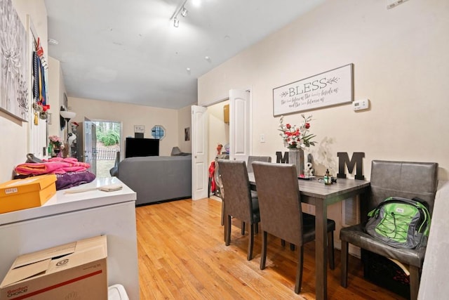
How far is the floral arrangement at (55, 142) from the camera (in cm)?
292.2
